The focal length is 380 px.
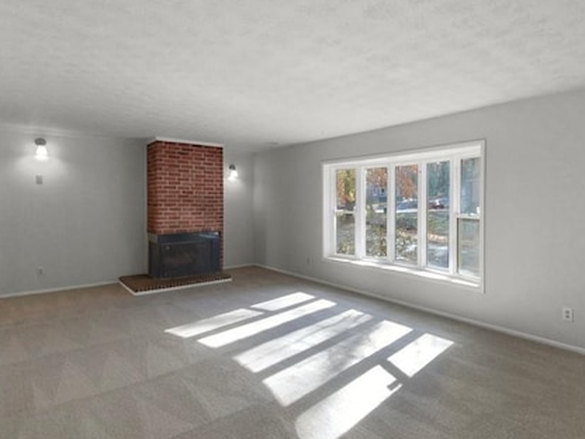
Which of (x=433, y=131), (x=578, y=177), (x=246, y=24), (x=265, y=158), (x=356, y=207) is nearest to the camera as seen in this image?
(x=246, y=24)

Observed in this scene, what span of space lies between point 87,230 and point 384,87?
5.14 metres

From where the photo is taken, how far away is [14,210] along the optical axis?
5724mm

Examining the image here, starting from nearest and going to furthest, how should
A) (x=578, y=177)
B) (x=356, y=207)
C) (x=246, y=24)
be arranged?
(x=246, y=24)
(x=578, y=177)
(x=356, y=207)

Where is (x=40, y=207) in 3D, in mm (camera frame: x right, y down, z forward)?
(-3581, -190, 5884)

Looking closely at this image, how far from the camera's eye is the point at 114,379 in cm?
312

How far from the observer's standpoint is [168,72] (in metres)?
3.03

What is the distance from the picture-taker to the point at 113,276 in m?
6.55

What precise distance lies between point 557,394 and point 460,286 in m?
1.66

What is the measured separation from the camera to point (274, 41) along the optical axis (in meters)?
2.36

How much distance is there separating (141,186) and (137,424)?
15.8 ft

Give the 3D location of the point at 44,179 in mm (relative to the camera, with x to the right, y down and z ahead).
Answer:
(-3538, -598, 5893)

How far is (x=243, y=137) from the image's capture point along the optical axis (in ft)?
19.6

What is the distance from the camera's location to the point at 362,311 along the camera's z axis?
4.60m

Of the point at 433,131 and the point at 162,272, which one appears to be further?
the point at 162,272

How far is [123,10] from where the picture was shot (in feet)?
6.76

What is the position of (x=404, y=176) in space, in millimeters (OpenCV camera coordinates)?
(1571, -601, 5138)

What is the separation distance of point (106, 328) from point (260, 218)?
3830mm

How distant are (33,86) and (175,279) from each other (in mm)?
3573

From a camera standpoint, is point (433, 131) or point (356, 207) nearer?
point (433, 131)

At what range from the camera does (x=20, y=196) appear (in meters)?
5.75

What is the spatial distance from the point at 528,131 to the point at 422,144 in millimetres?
1234

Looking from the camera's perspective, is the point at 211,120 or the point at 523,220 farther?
the point at 211,120
